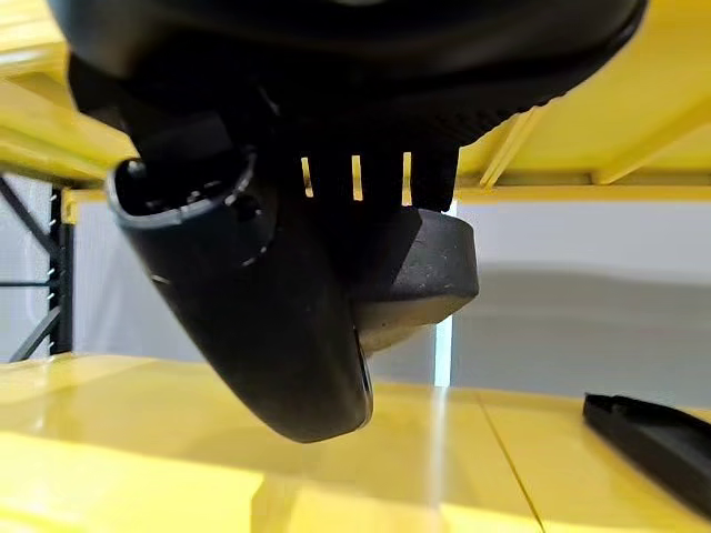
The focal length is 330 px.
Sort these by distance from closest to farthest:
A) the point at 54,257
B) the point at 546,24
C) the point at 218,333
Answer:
the point at 546,24, the point at 218,333, the point at 54,257

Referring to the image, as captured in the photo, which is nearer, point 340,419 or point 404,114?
point 404,114

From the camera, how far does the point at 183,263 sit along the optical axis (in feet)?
0.183

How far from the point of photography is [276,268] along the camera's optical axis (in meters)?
0.060

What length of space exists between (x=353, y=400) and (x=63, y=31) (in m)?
0.087

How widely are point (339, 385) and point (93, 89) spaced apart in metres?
0.072

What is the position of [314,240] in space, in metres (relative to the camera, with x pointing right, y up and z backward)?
(-0.008, 0.008, -0.068)

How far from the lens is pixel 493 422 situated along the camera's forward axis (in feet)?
1.589

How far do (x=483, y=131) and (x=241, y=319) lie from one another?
0.195 ft

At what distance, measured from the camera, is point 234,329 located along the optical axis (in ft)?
0.212

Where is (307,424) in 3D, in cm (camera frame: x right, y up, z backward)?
(-1.2, -3.8, -8.6)

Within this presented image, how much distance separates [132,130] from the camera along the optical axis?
5.4cm

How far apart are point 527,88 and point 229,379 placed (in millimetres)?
78

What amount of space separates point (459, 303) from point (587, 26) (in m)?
0.062

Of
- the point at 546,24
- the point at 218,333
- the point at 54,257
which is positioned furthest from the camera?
the point at 54,257

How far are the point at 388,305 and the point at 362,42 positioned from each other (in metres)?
0.055

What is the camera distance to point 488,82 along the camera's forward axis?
5.1 centimetres

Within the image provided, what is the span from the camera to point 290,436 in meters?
0.091

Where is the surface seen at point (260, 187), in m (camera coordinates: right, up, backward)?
(-0.015, 0.015, -0.056)

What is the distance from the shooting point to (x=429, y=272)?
85 mm

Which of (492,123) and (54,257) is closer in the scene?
(492,123)

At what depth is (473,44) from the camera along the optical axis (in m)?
0.045

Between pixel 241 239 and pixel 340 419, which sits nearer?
pixel 241 239
